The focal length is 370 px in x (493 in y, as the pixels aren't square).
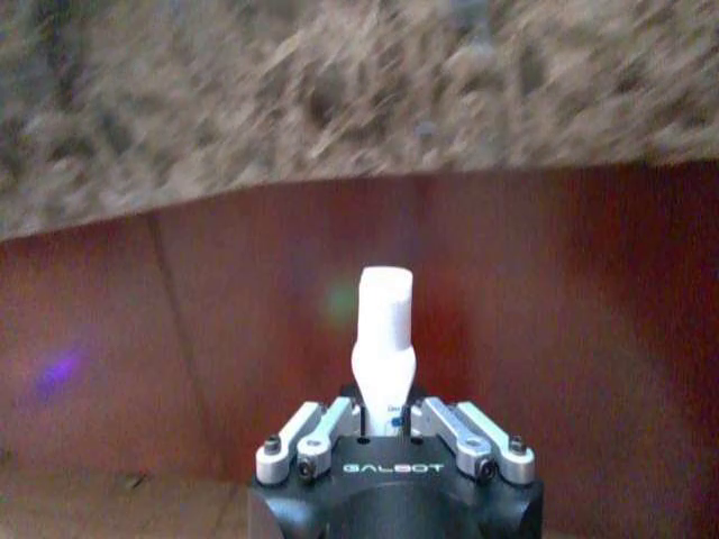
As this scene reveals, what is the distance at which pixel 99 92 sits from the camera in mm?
295

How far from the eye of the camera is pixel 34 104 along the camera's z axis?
0.951ft

